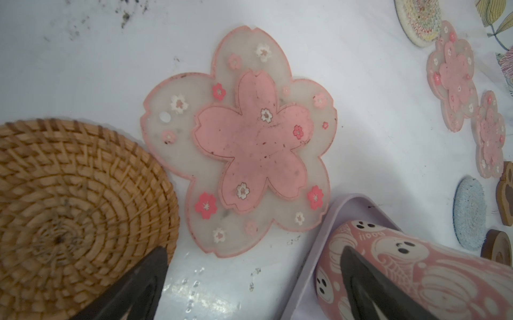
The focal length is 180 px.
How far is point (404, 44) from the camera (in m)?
0.226
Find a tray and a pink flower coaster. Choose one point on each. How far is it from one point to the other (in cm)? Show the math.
Tray: at (309, 265), depth ≈ 14.3 cm
Pink flower coaster: at (241, 144), depth ≈ 13.3 cm
Gap across the image ≈ 10.4 cm
Depth gap = 14.3 − 13.3 = 1.0 cm
Straight-line distance = √(gap across the image² + depth gap²) = √(10.4² + 1.0²) = 10.4 cm
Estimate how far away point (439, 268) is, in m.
0.098
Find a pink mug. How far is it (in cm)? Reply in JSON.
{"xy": [444, 276], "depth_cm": 9.4}
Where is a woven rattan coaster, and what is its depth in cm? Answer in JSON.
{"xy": [69, 199], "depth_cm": 9.0}
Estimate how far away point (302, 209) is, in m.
0.154
